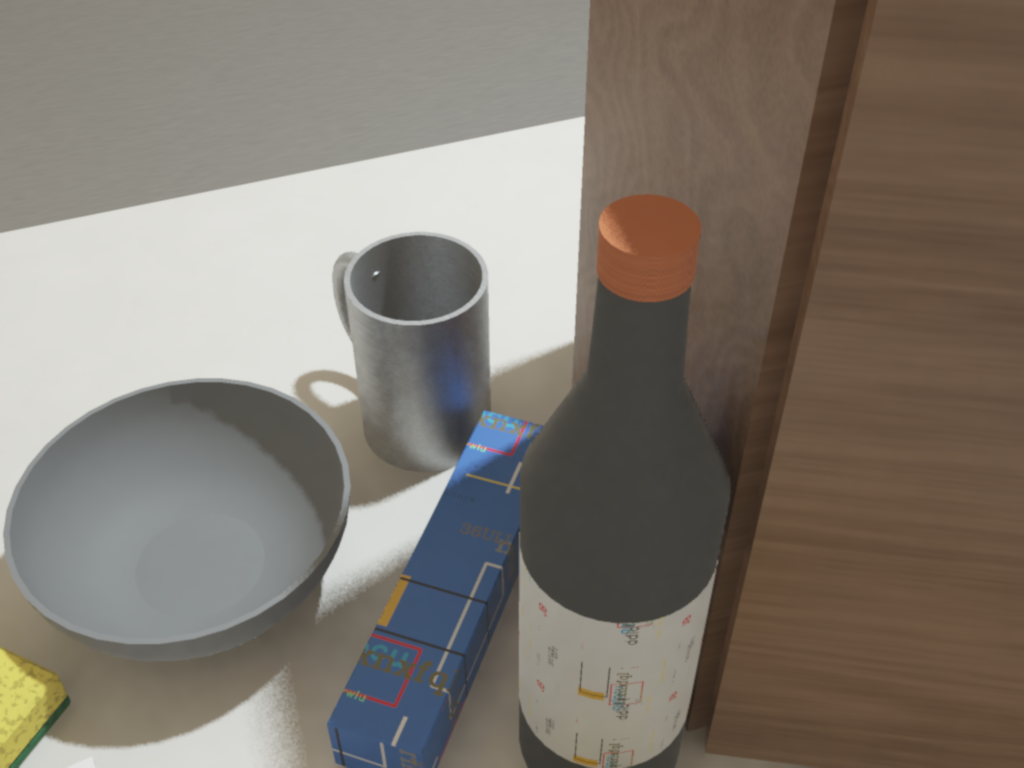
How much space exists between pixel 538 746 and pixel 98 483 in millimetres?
280

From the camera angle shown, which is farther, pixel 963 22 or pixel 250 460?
pixel 250 460

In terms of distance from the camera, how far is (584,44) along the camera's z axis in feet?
9.203

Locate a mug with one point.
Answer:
(417, 361)

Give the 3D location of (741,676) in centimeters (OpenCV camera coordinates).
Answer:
(9.7, 12.3, 50.9)

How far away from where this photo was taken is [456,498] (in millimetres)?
620

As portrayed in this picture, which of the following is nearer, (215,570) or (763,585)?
(763,585)

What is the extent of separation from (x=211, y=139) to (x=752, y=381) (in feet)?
7.552

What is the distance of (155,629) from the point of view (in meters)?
0.603

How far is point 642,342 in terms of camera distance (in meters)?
0.368

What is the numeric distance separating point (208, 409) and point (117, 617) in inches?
4.78

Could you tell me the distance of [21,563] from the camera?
58.1cm

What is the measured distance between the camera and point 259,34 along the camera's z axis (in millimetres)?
2840

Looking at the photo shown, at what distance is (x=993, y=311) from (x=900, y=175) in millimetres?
58

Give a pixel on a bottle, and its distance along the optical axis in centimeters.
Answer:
[621, 516], 40.3 centimeters

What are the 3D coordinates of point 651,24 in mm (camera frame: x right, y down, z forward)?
(50, -128, 430)

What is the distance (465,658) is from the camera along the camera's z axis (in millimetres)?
558

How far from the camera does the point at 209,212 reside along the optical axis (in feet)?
2.795

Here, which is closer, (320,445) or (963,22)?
(963,22)
